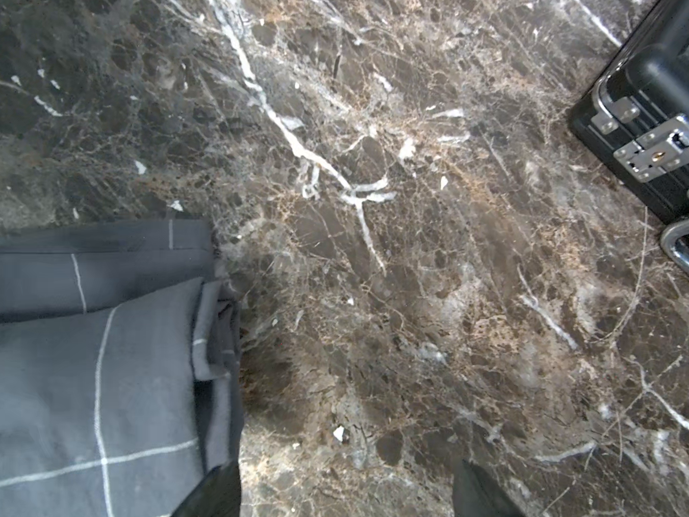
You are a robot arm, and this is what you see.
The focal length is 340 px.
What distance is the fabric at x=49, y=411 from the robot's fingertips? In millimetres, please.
121
